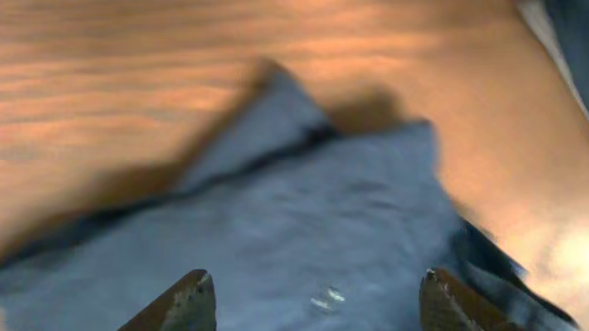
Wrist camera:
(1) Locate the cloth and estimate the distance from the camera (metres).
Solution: (292,220), 0.26 metres
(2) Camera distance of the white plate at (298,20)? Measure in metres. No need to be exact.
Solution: I can't find the white plate in this picture.
